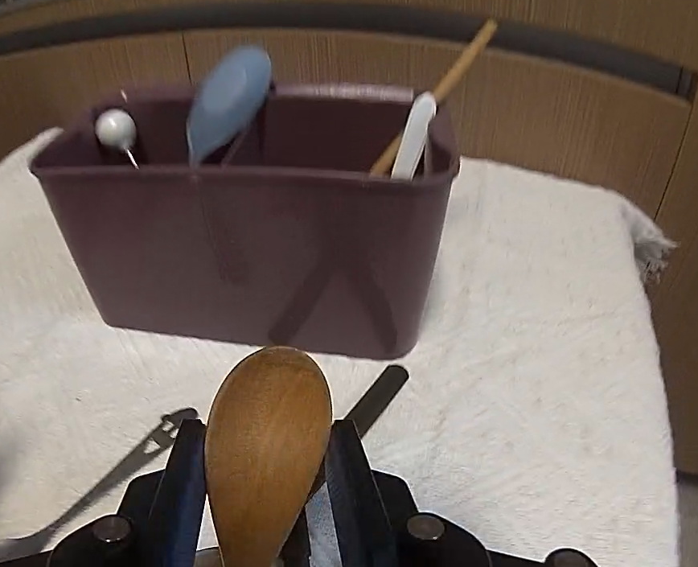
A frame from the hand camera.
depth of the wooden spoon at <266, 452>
11.2 cm from the camera.
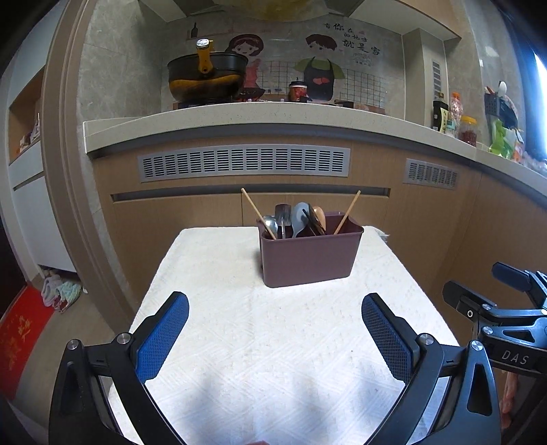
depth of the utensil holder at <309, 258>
36.0 cm from the camera.
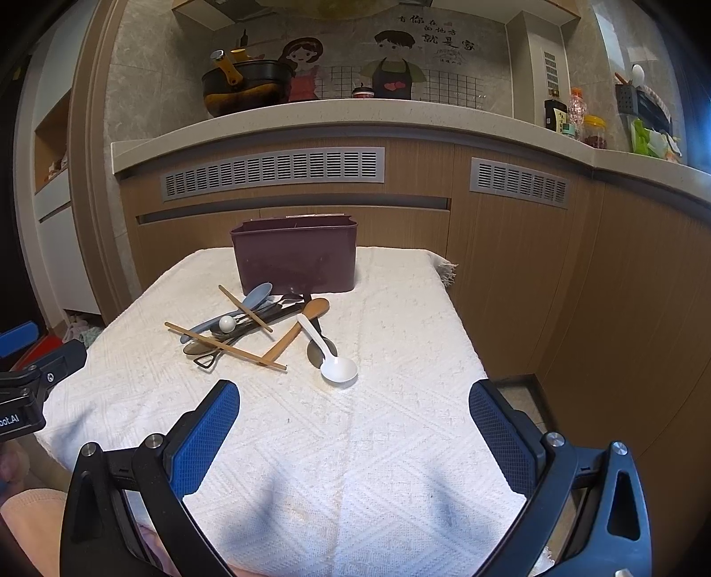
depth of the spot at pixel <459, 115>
43.6 cm from the camera.
